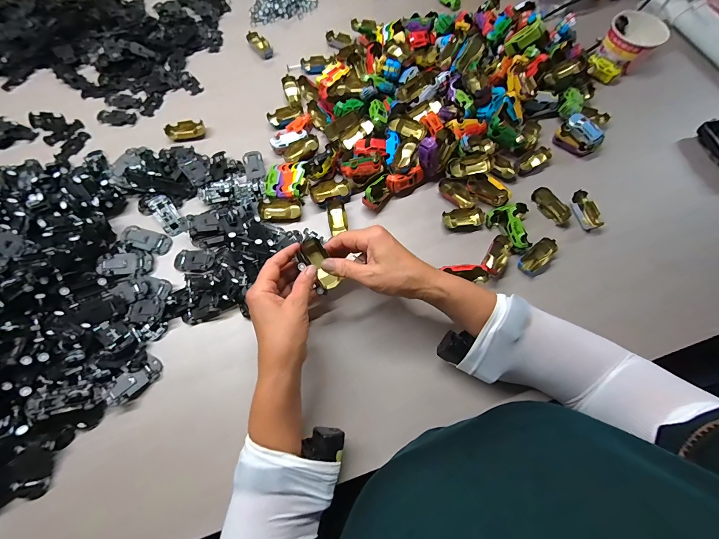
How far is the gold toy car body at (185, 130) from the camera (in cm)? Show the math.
Edge pixels: (164, 133), (205, 127)
Real size ≈ 7.1 cm
Size in pixels = sqrt((205 - 164)^2 + (133 - 127)^2) = 41 px
Focal length ≈ 310 px
Distance = focal length * real size / size in pixels = 310 * 7.1 / 41 = 53.7 cm
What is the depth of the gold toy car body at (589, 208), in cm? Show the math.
Edge pixels: (575, 191), (596, 229)
Real size ≈ 6.7 cm
Size in pixels = sqrt((596 - 575)^2 + (229 - 191)^2) = 43 px
Distance = focal length * real size / size in pixels = 310 * 6.7 / 43 = 48.3 cm
